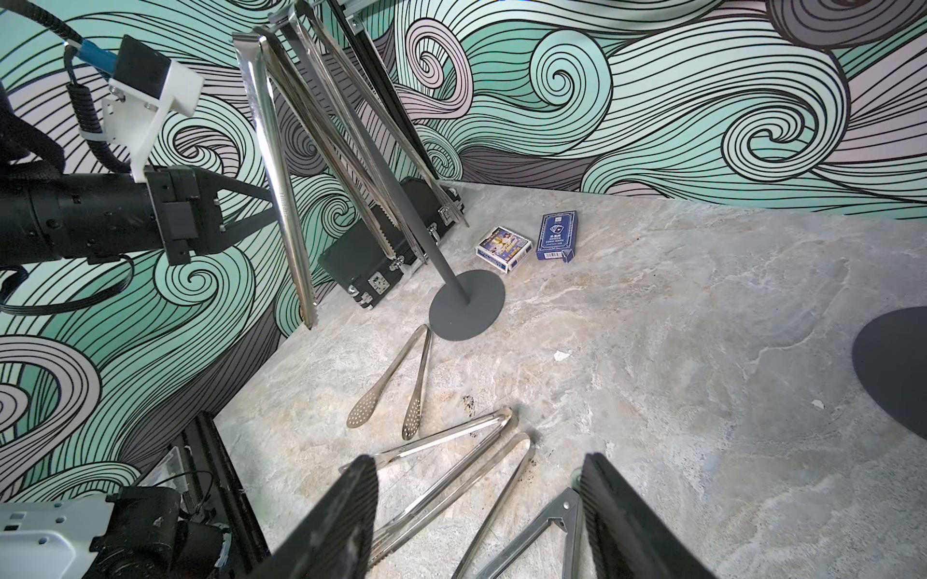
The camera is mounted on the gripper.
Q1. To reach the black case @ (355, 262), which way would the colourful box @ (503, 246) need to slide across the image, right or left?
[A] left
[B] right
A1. A

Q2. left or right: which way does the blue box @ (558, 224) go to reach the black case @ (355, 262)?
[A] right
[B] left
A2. B

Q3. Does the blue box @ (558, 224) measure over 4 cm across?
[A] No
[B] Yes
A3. B

